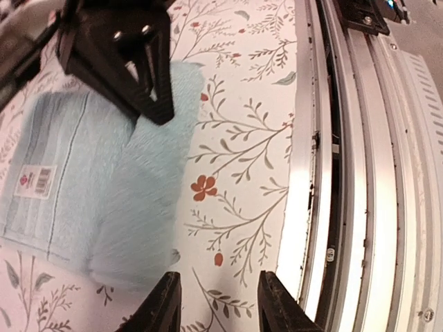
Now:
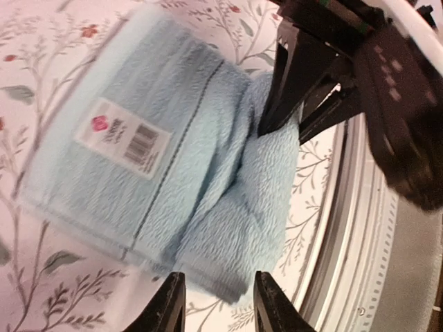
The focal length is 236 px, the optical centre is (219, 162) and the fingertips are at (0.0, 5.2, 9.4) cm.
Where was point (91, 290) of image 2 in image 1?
[59, 301]
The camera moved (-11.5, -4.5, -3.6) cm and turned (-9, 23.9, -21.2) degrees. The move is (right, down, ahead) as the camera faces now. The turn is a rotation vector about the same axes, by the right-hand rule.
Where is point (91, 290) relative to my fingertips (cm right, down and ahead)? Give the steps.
Same point in image 1: (59, 301)
Lens distortion: too large to triangulate
Depth by eye: about 11.0 cm
Right of the camera: about -7.5 cm
Down from the camera: about 7.4 cm
Offset = (right, down, depth) - fingertips = (-7.5, 7.4, 11.0) - (0.0, 5.2, 9.4) = (-7.5, 2.2, 1.6) cm
Would closing now pinch that exact spot? no
